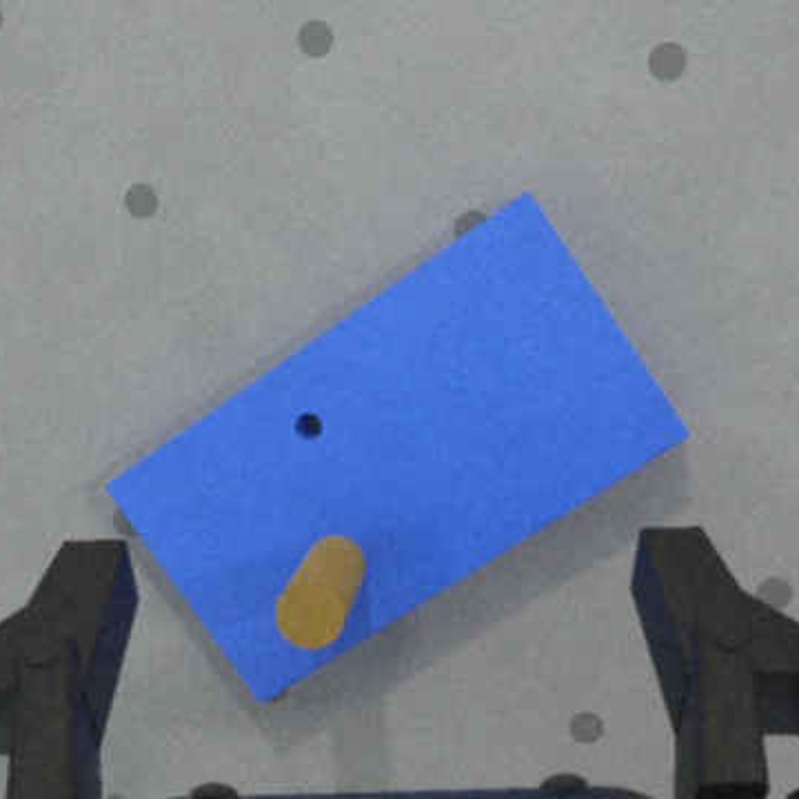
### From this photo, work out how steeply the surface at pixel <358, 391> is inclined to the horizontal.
0 deg

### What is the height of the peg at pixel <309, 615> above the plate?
0.027 meters

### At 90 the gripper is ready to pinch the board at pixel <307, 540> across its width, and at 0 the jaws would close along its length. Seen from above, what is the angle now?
34 deg

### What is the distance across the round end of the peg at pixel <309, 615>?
0.012 meters

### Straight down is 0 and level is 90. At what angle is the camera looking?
11 deg

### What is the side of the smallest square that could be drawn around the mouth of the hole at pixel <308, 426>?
0.005 meters

